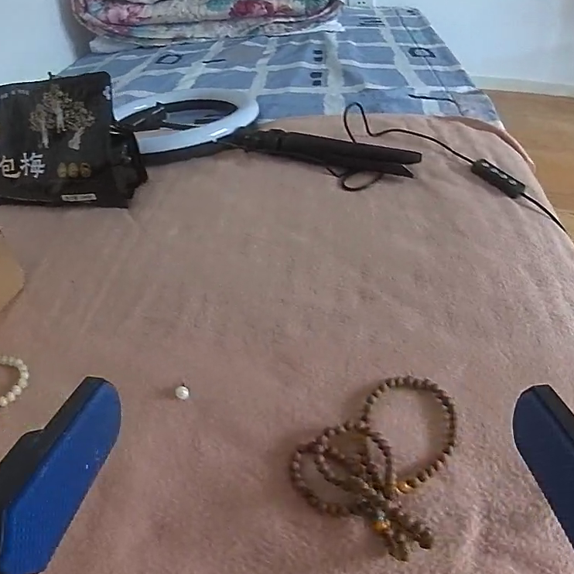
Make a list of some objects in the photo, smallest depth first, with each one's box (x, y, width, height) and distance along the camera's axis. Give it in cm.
- brown wooden bead necklace: [290, 376, 167, 185]; 26.6 cm
- white ring light: [114, 89, 145, 66]; 62.2 cm

